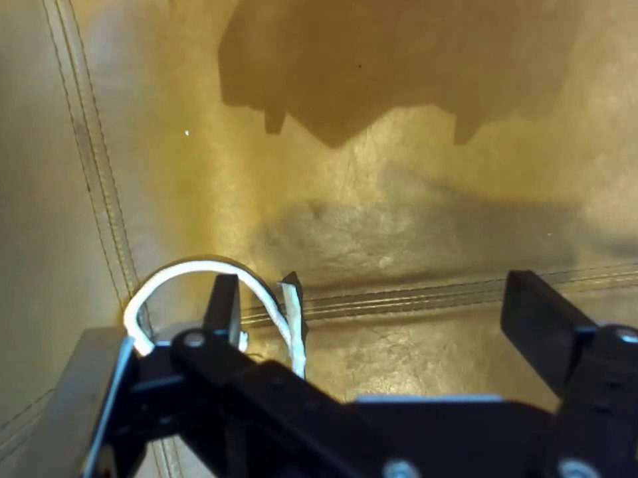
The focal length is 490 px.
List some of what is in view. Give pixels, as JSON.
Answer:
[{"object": "white cord", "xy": [195, 267]}]

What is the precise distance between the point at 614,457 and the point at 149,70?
0.795ft

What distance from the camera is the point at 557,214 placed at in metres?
0.264

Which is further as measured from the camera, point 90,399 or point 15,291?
point 15,291

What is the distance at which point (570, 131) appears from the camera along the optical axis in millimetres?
252

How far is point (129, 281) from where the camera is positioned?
26.5cm

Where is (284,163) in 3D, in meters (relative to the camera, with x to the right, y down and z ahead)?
(-0.019, -0.041, 0.265)

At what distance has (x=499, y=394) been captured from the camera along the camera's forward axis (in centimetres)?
29.0

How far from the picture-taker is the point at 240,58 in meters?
0.248

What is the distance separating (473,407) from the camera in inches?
3.66

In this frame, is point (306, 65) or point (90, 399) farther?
point (306, 65)

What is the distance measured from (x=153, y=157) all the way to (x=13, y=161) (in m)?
0.074

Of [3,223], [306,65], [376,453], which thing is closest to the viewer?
[376,453]

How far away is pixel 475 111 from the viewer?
0.252m

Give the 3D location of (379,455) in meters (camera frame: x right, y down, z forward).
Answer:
(0.009, 0.033, 0.074)

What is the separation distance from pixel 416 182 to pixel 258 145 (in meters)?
0.087

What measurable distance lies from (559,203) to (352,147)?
0.111 metres

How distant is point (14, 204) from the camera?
0.193m
